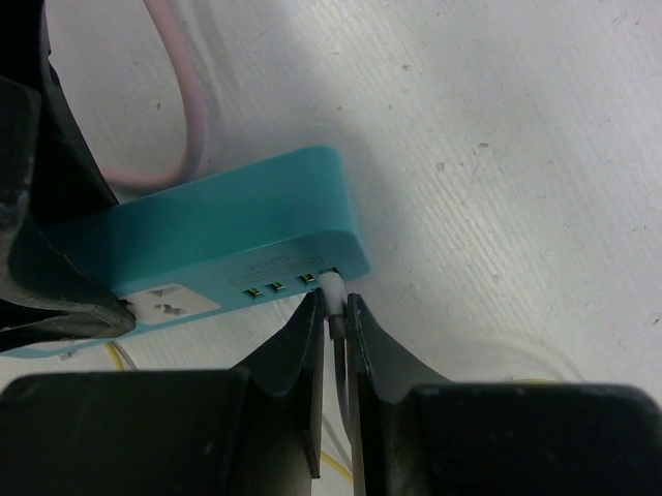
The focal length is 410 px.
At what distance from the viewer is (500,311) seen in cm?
17.3

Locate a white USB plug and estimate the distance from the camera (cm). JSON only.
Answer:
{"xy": [332, 291], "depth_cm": 13.9}

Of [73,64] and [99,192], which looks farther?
[73,64]

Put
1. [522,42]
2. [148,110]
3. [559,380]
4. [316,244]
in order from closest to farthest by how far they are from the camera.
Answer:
1. [559,380]
2. [316,244]
3. [522,42]
4. [148,110]

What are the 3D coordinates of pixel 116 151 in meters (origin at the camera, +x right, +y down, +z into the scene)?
(-0.100, -0.046, 0.181)

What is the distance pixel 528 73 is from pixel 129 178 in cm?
17.4

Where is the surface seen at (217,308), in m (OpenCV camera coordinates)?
(-0.046, 0.021, 0.155)

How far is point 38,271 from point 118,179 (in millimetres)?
111

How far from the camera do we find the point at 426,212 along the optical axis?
6.71 inches

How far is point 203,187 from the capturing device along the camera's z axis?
0.428 feet

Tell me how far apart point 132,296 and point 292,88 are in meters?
0.10

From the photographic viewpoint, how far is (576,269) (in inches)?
6.58

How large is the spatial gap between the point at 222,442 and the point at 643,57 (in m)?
0.20

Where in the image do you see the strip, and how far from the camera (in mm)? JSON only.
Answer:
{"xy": [228, 233], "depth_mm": 125}

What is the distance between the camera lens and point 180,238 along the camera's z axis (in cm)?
12.7

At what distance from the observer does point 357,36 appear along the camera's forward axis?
16.3cm

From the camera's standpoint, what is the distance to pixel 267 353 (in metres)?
0.09

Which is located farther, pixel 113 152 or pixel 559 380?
pixel 113 152

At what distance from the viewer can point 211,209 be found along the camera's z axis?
0.13 meters
